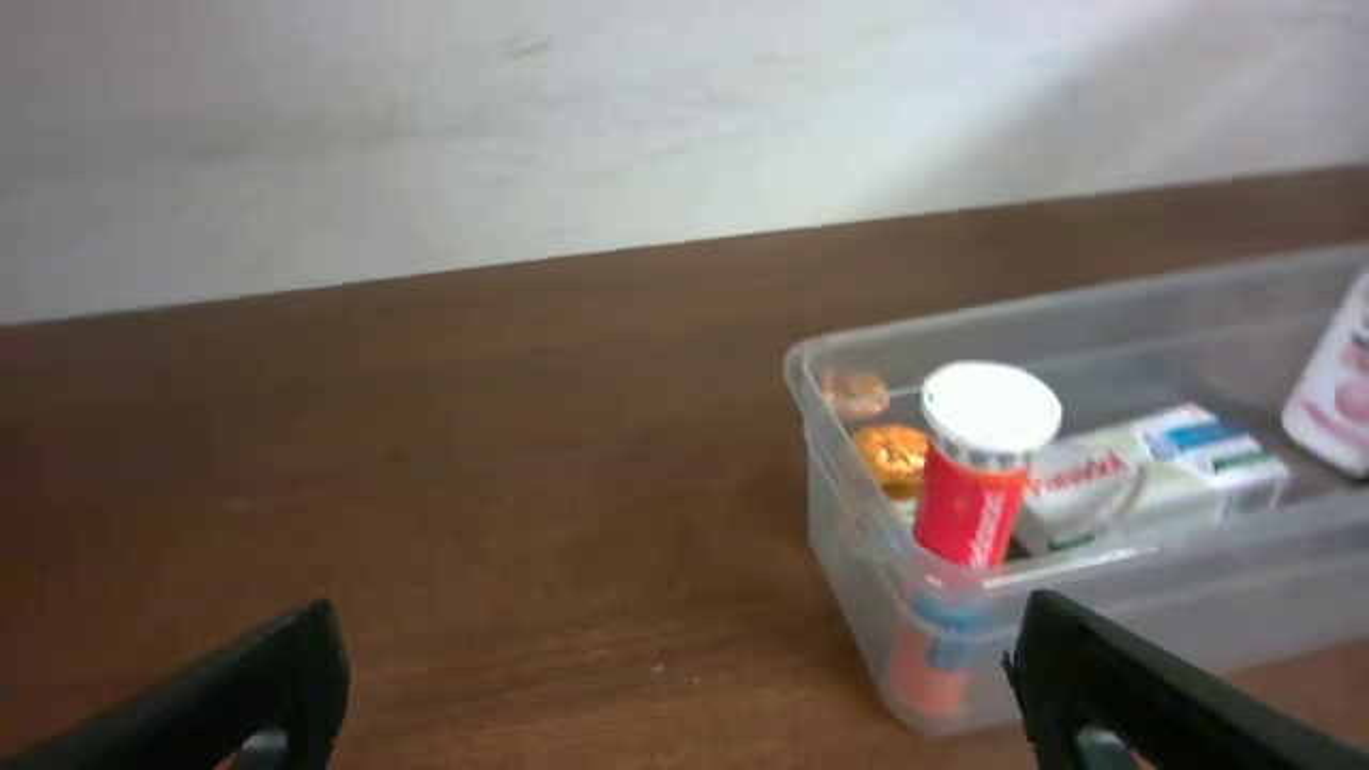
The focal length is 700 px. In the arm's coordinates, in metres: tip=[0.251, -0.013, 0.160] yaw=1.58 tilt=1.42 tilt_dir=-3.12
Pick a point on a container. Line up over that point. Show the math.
Container: pixel (1243, 595)
Spot straight below the gripper: below the image
Error right in the image ≈ 0.174 m
Error up in the image ≈ 0.085 m
Image right, in the arm's axes = (cos(yaw), sin(yaw)) = (cos(1.58), sin(1.58)) = (-0.009, 1.000)
Image up, in the arm's axes = (-sin(yaw), cos(yaw)) = (-1.000, -0.009)
Move = error right × image right + error up × image up = 0.174 × (-0.009, 1.000) + 0.085 × (-1.000, -0.009) = (-0.087, 0.173) m
Goal = tip + move = (0.251, -0.013) + (-0.087, 0.173) = (0.164, 0.160) m
Length of the move = √((-0.087)² + 0.173²) = 0.194 m
Lined up to begin with (within 0.02 m)? 0.194 ≥ 0.02, so no
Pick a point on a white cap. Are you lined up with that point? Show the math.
White cap: pixel (991, 407)
Spot straight below the gripper: below the image
Error right in the image ≈ 0.079 m
Error up in the image ≈ 0.088 m
Image right, in the arm's axes = (cos(yaw), sin(yaw)) = (cos(1.58), sin(1.58)) = (-0.009, 1.000)
Image up, in the arm's axes = (-sin(yaw), cos(yaw)) = (-1.000, -0.009)
Move = error right × image right + error up × image up = 0.079 × (-0.009, 1.000) + 0.088 × (-1.000, -0.009) = (-0.089, 0.078) m
Goal = tip + move = (0.251, -0.013) + (-0.089, 0.078) = (0.162, 0.065) m
Length of the move = √((-0.089)² + 0.078²) = 0.118 m
Lined up (within 0.02 m)? 0.118 ≥ 0.02, so no
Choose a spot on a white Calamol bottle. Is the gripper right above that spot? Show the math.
White Calamol bottle: pixel (1329, 403)
Spot straight below the gripper: below the image
Error right in the image ≈ 0.300 m
Error up in the image ≈ 0.207 m
Image right, in the arm's axes = (cos(yaw), sin(yaw)) = (cos(1.58), sin(1.58)) = (-0.009, 1.000)
Image up, in the arm's axes = (-sin(yaw), cos(yaw)) = (-1.000, -0.009)
Move = error right × image right + error up × image up = 0.300 × (-0.009, 1.000) + 0.207 × (-1.000, -0.009) = (-0.210, 0.298) m
Goal = tip + move = (0.251, -0.013) + (-0.210, 0.298) = (0.041, 0.285) m
Length of the move = √((-0.210)² + 0.298²) = 0.365 m
Lined up (within 0.02 m)? 0.365 ≥ 0.02, so no
